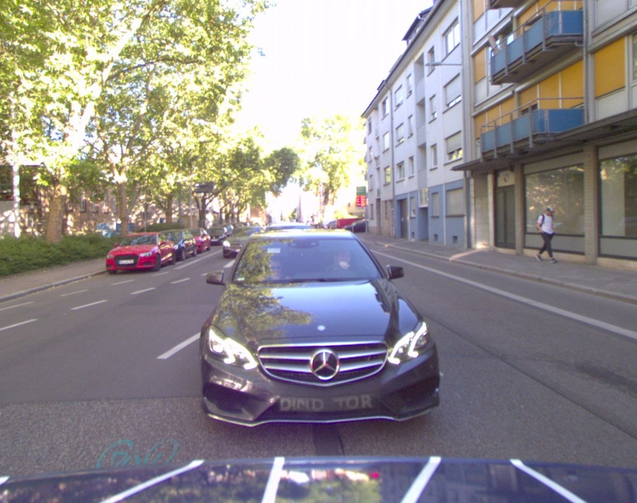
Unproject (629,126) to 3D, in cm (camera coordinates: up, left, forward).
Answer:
(287, -699, 1100)

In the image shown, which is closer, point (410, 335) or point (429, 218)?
point (410, 335)

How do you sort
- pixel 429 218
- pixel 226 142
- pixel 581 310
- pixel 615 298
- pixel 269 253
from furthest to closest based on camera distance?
pixel 226 142
pixel 429 218
pixel 615 298
pixel 581 310
pixel 269 253

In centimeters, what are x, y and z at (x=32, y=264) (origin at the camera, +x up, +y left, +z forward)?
(-44, 996, 1516)

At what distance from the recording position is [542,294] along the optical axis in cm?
1079

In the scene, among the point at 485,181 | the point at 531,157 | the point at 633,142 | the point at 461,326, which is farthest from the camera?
the point at 485,181

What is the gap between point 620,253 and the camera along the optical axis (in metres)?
12.8

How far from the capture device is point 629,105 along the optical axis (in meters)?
12.2

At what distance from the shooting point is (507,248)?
18.8 meters

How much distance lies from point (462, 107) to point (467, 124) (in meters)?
1.07

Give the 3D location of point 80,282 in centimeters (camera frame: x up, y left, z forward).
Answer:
(-99, 774, 1434)

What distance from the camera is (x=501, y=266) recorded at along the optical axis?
1545 cm

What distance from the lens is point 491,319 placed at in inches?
321

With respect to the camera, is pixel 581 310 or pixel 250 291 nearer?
pixel 250 291

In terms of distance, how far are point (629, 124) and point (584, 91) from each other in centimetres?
358

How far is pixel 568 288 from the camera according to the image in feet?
36.1

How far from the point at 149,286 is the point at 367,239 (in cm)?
2800

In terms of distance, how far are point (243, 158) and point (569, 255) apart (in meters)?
26.2

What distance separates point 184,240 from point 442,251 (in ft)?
40.1

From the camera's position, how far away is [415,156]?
30923 mm

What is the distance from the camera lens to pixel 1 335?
7.27 m

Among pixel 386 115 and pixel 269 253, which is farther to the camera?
pixel 386 115

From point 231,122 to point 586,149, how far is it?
23.7 m
